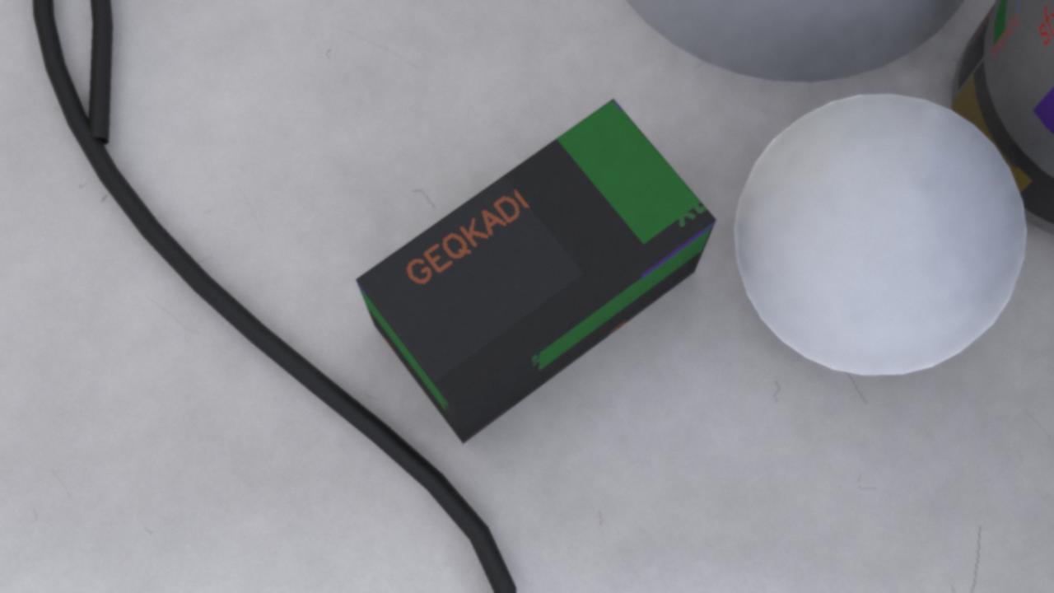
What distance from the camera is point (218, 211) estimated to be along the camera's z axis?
1.144 feet

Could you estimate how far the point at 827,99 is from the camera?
35.9 cm

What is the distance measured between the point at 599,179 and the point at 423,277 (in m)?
0.047

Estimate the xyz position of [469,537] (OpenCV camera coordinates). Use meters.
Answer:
(-0.014, 0.059, 0.320)

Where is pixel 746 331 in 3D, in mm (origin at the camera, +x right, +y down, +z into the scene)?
(57, 9, 340)

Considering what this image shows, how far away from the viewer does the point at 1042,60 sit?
0.969 ft

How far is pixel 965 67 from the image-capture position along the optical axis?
0.343 metres

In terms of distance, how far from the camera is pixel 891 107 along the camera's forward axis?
0.964 feet

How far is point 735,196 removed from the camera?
351mm

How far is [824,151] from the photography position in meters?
0.290

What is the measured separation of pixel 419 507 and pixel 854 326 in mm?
115

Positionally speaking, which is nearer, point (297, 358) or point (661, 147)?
point (297, 358)

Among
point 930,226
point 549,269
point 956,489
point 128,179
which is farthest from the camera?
point 128,179

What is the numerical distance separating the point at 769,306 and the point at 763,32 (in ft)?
0.257

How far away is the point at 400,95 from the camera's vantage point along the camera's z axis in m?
0.359

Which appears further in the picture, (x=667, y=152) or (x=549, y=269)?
(x=667, y=152)

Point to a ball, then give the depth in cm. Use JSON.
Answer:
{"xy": [880, 235], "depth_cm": 28.0}

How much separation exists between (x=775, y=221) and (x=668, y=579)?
0.306 ft
